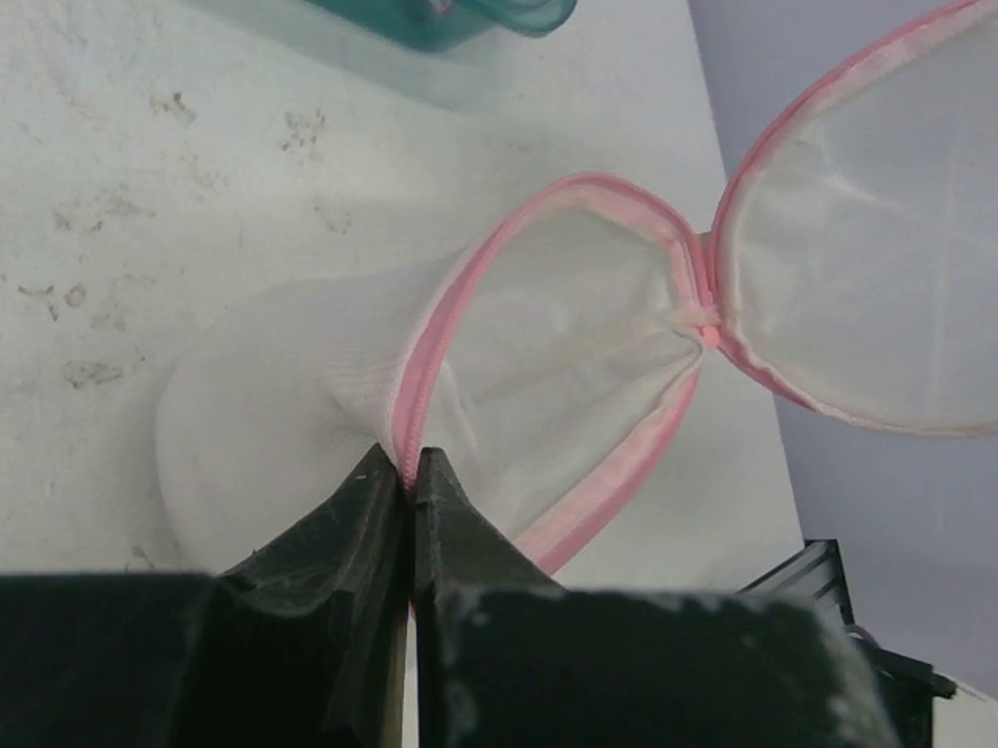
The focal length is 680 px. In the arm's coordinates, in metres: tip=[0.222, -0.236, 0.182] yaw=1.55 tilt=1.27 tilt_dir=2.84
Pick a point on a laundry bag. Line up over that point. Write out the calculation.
Laundry bag: pixel (886, 281)
Going straight down, the gripper lands at: (140, 505)
Gap right in the image ≈ 0.177 m
Gap up in the image ≈ 0.080 m
Image right, in the arm's axes = (cos(yaw), sin(yaw)) = (cos(1.55), sin(1.55)) = (0.021, 1.000)
Image up, in the arm's axes = (-sin(yaw), cos(yaw)) = (-1.000, 0.021)
Move = gap right × image right + gap up × image up = 0.177 × (0.021, 1.000) + 0.080 × (-1.000, 0.021) = (-0.076, 0.179) m
Goal = tip + move = (0.222, -0.236) + (-0.076, 0.179) = (0.146, -0.057) m
Length of the move = √((-0.076)² + 0.179²) = 0.194 m
Already lined up (within 0.02 m)? 0.194 ≥ 0.02, so no
